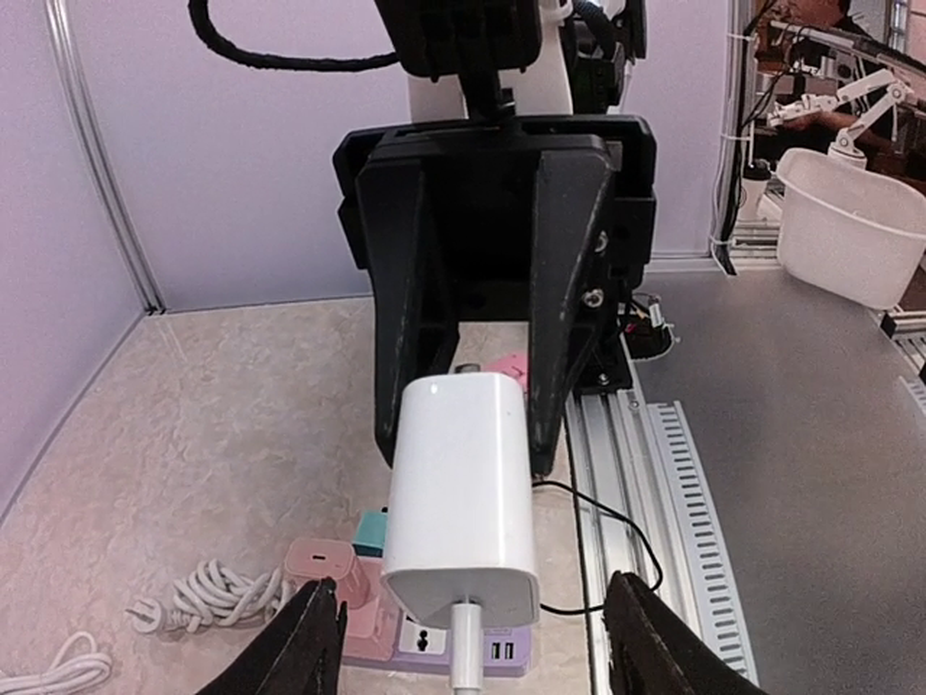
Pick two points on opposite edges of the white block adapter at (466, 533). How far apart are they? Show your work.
Actual span ≈ 2.5 cm
Endpoints: (386, 539), (531, 529)
Span in pixels = sqrt((531 - 386)^2 + (539 - 529)^2) = 145 px
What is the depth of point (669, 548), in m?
0.395
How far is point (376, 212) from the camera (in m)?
0.131
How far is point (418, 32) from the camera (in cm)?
10.4
